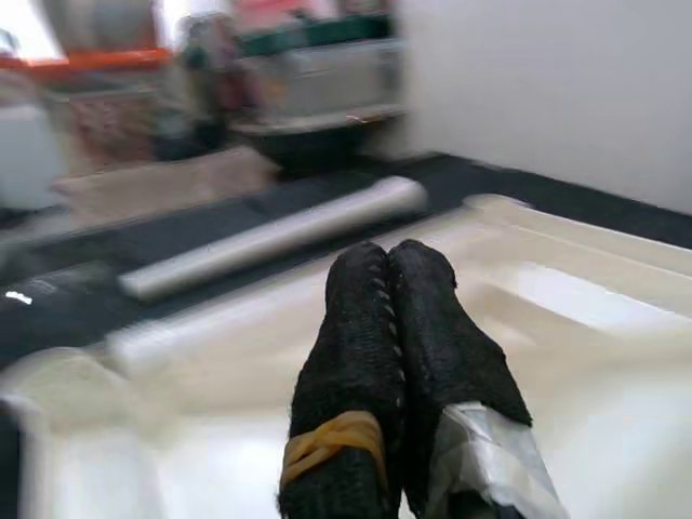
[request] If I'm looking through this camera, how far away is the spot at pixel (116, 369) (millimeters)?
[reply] 322 millimeters
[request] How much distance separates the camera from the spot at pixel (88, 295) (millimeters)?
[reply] 517 millimeters
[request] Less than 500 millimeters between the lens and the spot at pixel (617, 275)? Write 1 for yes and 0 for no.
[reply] 1
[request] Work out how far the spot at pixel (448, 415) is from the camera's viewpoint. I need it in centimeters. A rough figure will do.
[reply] 6 centimeters
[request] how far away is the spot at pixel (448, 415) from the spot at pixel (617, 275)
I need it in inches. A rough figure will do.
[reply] 16 inches
